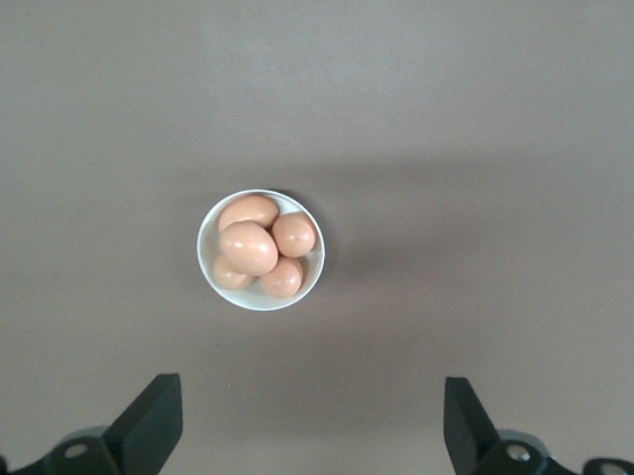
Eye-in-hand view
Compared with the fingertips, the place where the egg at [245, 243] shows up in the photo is higher.
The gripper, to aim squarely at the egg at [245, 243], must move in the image up.
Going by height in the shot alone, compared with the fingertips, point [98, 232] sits higher.
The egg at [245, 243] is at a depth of 0.395m.
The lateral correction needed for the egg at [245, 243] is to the left.
